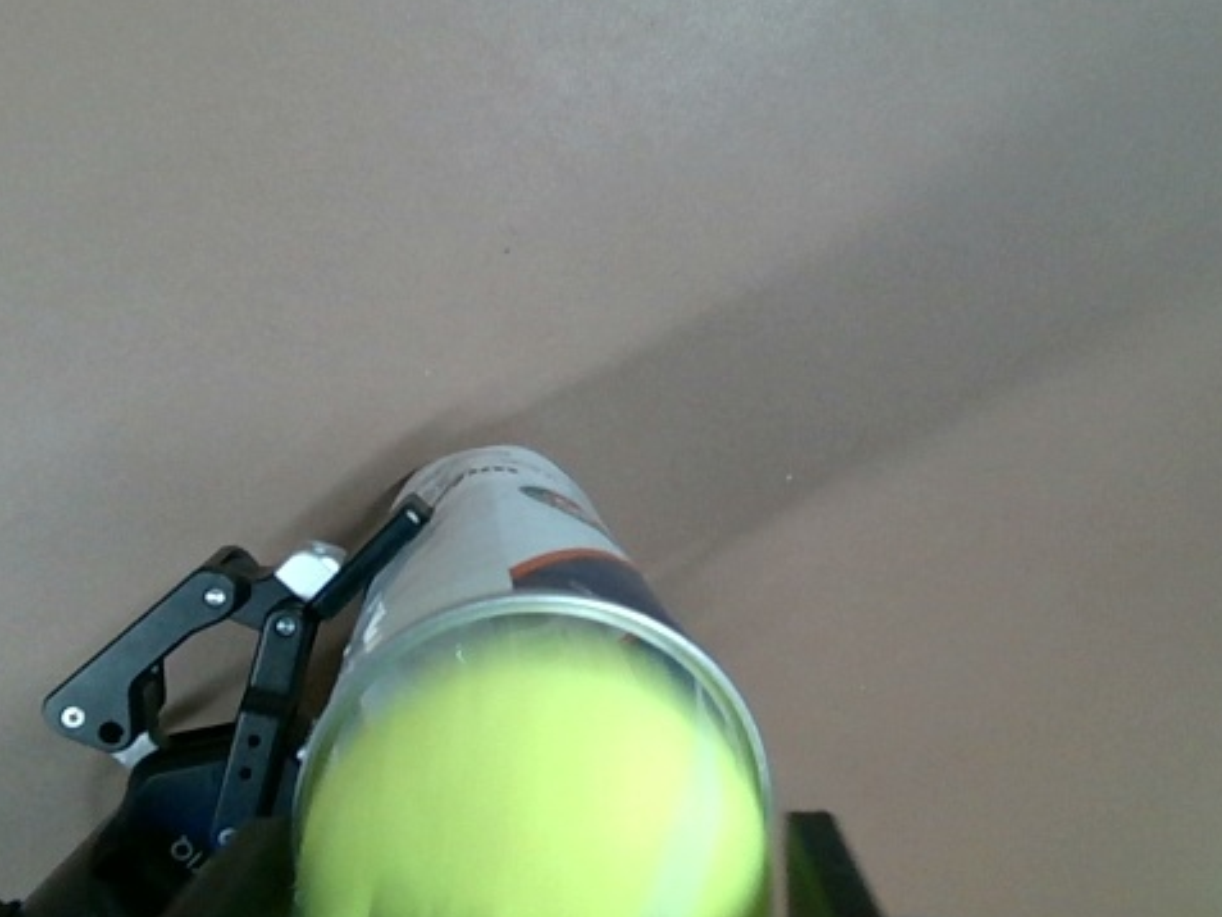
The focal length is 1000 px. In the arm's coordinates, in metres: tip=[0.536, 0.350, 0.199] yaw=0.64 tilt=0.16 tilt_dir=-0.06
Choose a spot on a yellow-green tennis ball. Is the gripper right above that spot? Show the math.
Yellow-green tennis ball: at (534, 887)
Going straight down, the gripper lands at: (539, 843)
Gap right in the image ≈ -0.003 m
Gap up in the image ≈ 0.015 m (as if seen from straight overhead; perspective puts the point's pixel below the landing spot)
Image right, in the arm's axes = (cos(yaw), sin(yaw)) = (cos(0.64), sin(0.64)) = (0.802, 0.597)
Image up, in the arm's axes = (-sin(yaw), cos(yaw)) = (-0.597, 0.802)
Move = gap right × image right + gap up × image up = -0.003 × (0.802, 0.597) + 0.015 × (-0.597, 0.802) = (-0.011, 0.010) m
Target = tip + move = (0.536, 0.350) + (-0.011, 0.010) = (0.525, 0.360) m
Length of the move = √((-0.011)² + 0.010²) = 0.015 m
Lined up (within 0.02 m)? 0.015 < 0.02, so yes
